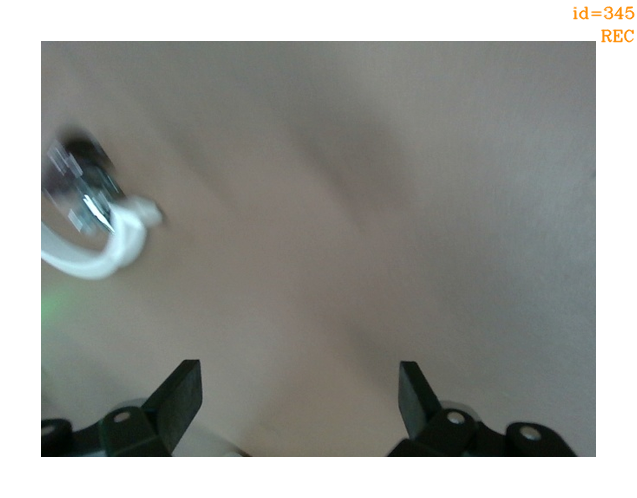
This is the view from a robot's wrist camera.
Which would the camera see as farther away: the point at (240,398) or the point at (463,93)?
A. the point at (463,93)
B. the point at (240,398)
B.
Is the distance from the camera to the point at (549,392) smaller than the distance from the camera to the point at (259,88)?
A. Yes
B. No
B.
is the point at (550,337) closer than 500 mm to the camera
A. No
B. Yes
B.
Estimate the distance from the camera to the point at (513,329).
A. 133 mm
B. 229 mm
B.
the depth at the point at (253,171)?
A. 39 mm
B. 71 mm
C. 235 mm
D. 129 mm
C.
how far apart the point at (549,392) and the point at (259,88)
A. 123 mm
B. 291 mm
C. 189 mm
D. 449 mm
B.
